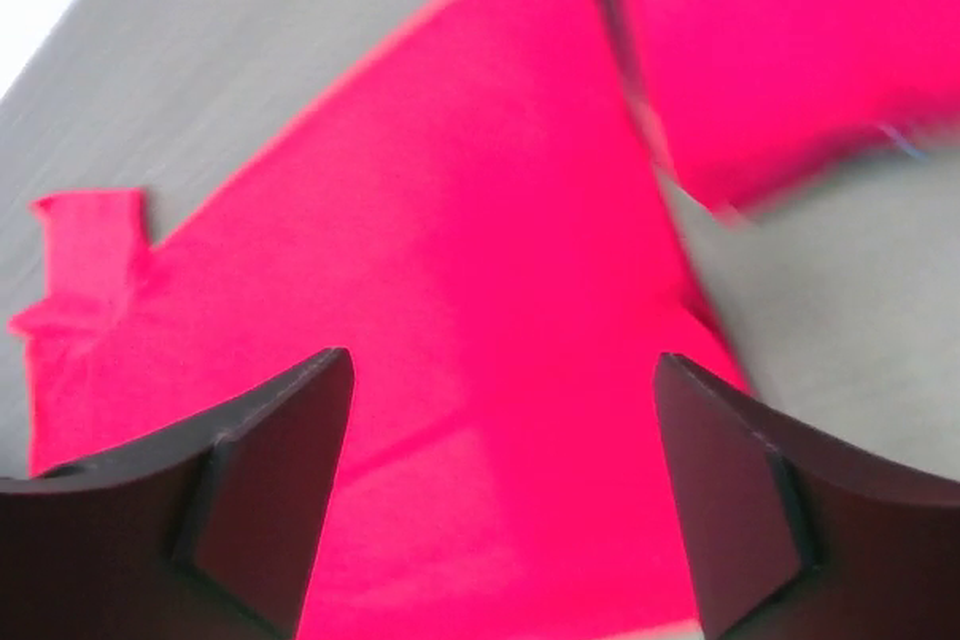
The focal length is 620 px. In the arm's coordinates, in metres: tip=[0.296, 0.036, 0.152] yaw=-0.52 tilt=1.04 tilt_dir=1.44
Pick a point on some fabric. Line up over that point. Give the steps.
Fabric: pixel (800, 34)
Where the gripper would land: (680, 343)
Offset right in the image: about 0.061 m
Offset up in the image: about 0.085 m
Image right, in the arm's axes = (cos(yaw), sin(yaw)) = (cos(-0.52), sin(-0.52)) = (0.868, -0.497)
Image up, in the arm's axes = (-sin(yaw), cos(yaw)) = (0.497, 0.868)
Move = offset right * image right + offset up * image up = 0.061 * (0.868, -0.497) + 0.085 * (0.497, 0.868) = (0.095, 0.043) m
Target = tip + move = (0.296, 0.036) + (0.095, 0.043) = (0.391, 0.079) m
Distance to move = sqrt(0.095^2 + 0.043^2) = 0.104 m
Already lined up (within 0.02 m)? 0.104 >= 0.02, so no
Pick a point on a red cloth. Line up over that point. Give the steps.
Red cloth: pixel (456, 224)
Where the gripper would land: (680, 343)
Offset right in the image: about -0.117 m
Offset up in the image: about 0.059 m
Image right, in the arm's axes = (cos(yaw), sin(yaw)) = (cos(-0.52), sin(-0.52)) = (0.868, -0.497)
Image up, in the arm's axes = (-sin(yaw), cos(yaw)) = (0.497, 0.868)
Move = offset right * image right + offset up * image up = -0.117 * (0.868, -0.497) + 0.059 * (0.497, 0.868) = (-0.072, 0.109) m
Target = tip + move = (0.296, 0.036) + (-0.072, 0.109) = (0.224, 0.145) m
Distance to move = sqrt((-0.072)^2 + 0.109^2) = 0.131 m
Already lined up (within 0.02 m)? 0.131 >= 0.02, so no
